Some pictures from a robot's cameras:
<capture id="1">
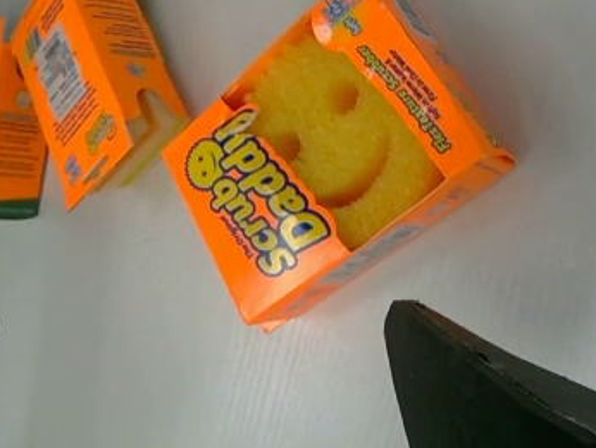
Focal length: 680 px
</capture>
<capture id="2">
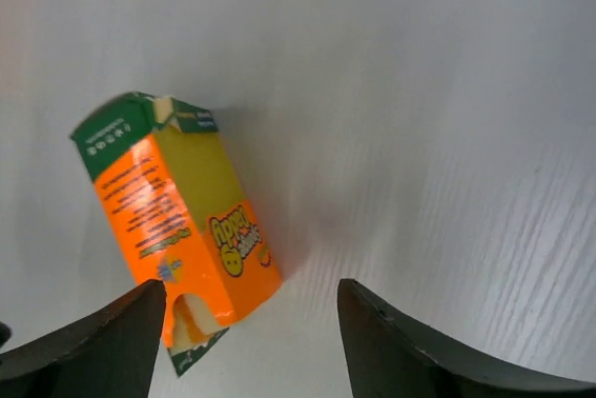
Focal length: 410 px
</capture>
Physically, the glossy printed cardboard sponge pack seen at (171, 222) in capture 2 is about 11.5 cm in length.
